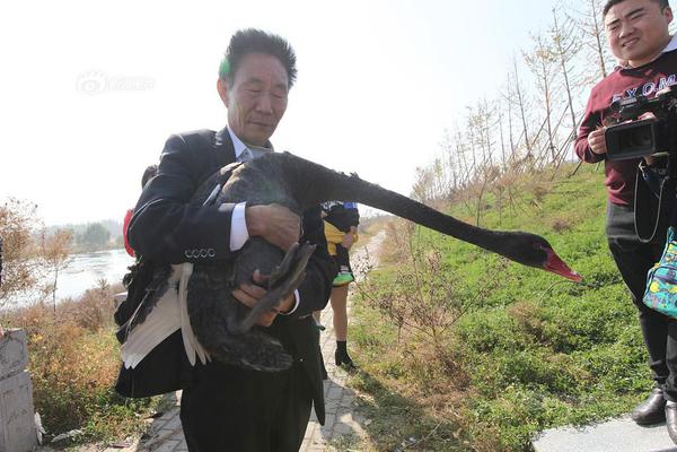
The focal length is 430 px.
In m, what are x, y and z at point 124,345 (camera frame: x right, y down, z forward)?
(-0.76, 0.42, 1.52)

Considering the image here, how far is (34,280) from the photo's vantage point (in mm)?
9000

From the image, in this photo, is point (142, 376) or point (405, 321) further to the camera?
point (405, 321)

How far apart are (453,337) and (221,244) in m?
4.85

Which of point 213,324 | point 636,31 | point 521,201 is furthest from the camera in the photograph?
point 521,201

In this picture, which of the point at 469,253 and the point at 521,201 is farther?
the point at 521,201

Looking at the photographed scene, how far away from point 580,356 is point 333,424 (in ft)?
9.14

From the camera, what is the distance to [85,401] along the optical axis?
491 cm

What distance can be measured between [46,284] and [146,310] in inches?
392

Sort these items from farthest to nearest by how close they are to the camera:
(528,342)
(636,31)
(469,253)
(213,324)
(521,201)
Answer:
(521,201) > (469,253) > (528,342) > (636,31) > (213,324)

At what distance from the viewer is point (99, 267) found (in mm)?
38469

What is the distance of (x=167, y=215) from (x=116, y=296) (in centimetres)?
449

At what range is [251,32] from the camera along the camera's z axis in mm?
1873

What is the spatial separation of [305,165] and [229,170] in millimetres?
289

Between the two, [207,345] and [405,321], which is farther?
[405,321]

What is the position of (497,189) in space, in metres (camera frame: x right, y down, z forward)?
(5.77, -1.34, 15.55)

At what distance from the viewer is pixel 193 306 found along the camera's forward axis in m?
1.43

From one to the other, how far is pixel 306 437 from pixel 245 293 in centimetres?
319

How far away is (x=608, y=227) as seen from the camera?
2.94 metres

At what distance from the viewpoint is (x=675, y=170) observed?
95.3 inches

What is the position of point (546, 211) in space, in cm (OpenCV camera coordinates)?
(668, -45, 1370)

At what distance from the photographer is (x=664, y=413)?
2902mm

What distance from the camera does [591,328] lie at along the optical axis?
5223 mm
